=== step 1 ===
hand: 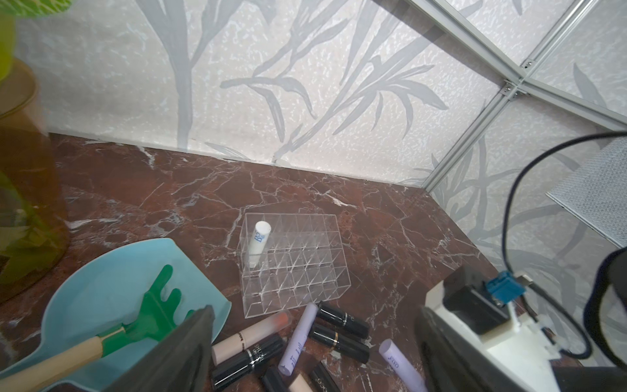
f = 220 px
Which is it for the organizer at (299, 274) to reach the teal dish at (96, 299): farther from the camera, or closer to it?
Closer.
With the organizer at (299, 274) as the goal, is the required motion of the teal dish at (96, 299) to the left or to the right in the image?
Right.
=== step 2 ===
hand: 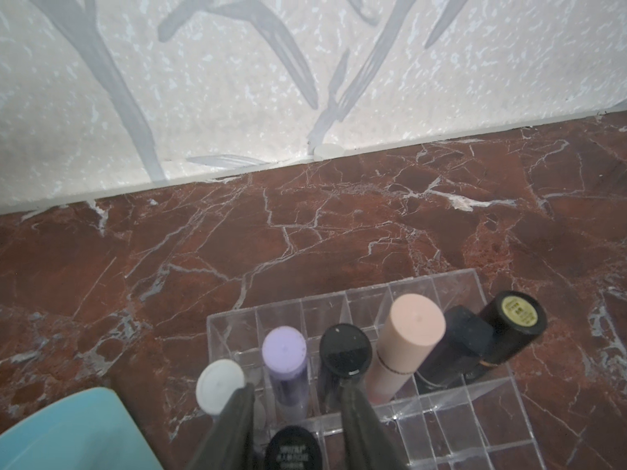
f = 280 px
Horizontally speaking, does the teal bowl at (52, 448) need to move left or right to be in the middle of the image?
Right.
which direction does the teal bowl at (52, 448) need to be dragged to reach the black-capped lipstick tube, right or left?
Right.
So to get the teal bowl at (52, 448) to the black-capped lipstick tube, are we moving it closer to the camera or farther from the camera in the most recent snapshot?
Closer.
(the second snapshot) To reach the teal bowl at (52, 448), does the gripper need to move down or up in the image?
Down.
